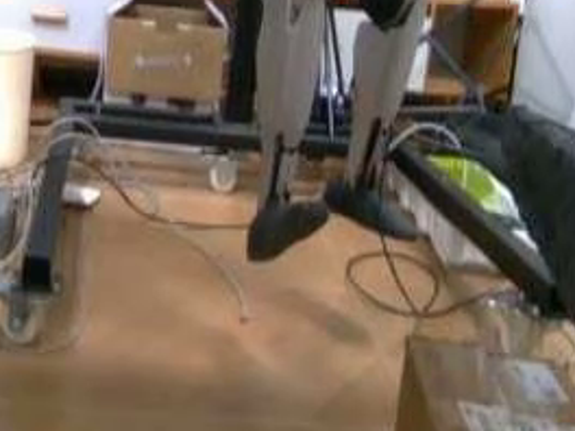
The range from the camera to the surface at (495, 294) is 162 centimeters.
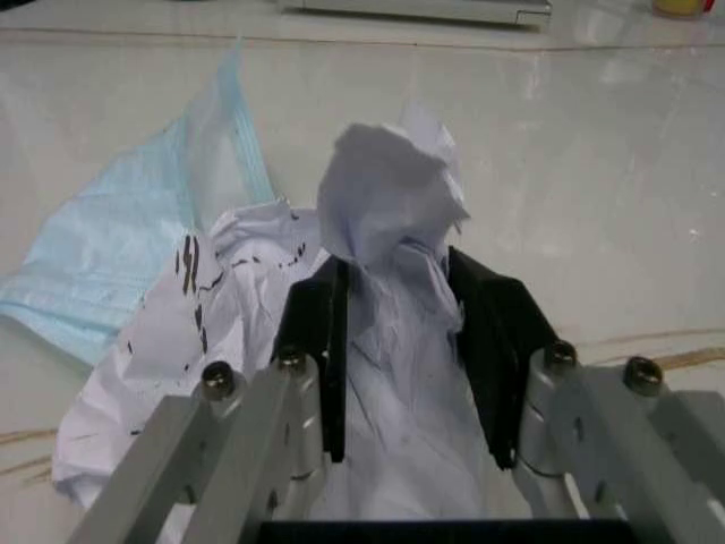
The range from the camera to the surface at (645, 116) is 27 centimeters.
